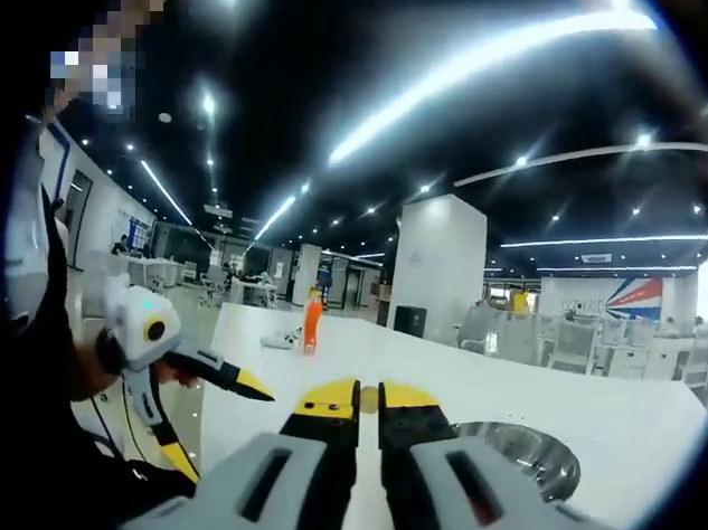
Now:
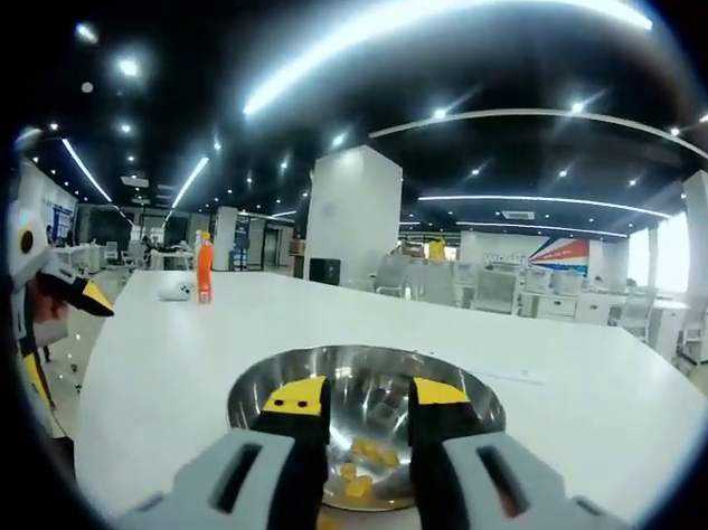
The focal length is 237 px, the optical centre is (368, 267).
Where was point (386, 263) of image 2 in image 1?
[471, 315]
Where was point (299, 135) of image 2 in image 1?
[385, 181]
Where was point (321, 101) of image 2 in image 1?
[406, 149]
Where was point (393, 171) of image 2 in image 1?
[478, 220]
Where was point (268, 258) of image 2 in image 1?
[350, 297]
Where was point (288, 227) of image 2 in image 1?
[370, 269]
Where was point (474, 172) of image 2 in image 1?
[554, 218]
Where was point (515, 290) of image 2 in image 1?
[592, 342]
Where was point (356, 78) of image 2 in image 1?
[438, 127]
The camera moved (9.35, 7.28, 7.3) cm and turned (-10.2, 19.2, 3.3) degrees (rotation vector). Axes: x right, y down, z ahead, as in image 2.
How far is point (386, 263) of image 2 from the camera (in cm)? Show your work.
Match in image 1: (471, 315)
Lens distortion: too large to triangulate
Depth by eye ≈ 265.6 cm
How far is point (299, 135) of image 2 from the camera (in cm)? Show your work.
Match in image 1: (385, 181)
Lens distortion: too large to triangulate
Depth by eye ≈ 315.5 cm
